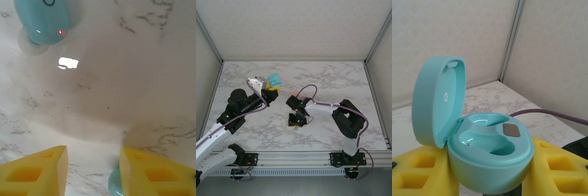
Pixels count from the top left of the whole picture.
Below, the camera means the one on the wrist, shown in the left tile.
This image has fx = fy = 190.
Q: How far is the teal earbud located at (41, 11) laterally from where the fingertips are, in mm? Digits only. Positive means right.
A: -17
